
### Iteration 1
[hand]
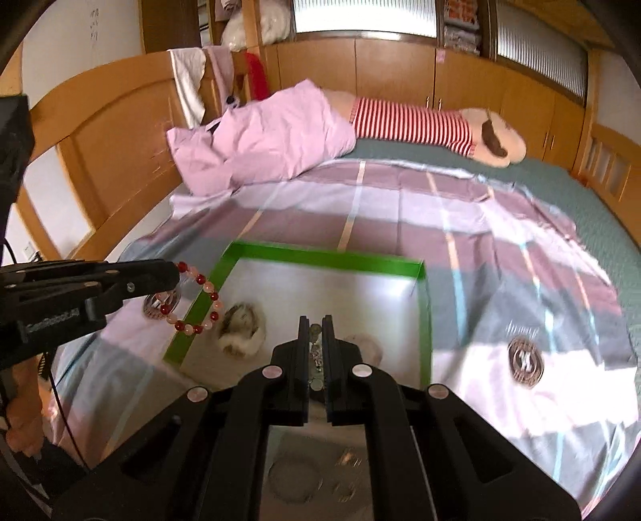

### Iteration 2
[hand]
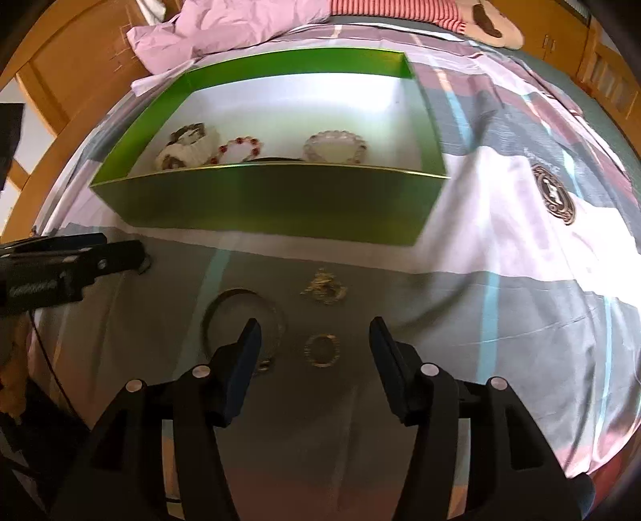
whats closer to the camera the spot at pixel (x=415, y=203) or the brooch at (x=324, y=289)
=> Looks like the spot at pixel (x=415, y=203).
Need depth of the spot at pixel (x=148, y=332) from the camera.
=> The depth is 15.7 centimetres.
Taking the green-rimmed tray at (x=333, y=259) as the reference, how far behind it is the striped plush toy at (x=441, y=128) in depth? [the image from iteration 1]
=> By about 46.6 centimetres.
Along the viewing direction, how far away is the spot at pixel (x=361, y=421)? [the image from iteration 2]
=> The spot at pixel (x=361, y=421) sits about 12.2 centimetres away.
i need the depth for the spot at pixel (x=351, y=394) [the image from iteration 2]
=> About 13.0 centimetres.
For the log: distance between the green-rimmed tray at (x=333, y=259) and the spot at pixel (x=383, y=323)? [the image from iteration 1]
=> Just about 11.2 centimetres.
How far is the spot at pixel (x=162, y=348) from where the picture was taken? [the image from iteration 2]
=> About 15.1 centimetres.
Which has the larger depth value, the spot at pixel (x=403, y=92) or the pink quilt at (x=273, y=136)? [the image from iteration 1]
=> The spot at pixel (x=403, y=92) is further.
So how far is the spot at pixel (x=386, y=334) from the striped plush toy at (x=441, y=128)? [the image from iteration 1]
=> I get 89.5 centimetres.
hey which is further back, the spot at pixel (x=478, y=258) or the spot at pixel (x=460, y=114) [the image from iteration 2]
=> The spot at pixel (x=460, y=114) is farther.
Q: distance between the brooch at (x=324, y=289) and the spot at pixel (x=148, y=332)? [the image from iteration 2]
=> roughly 14.4 centimetres
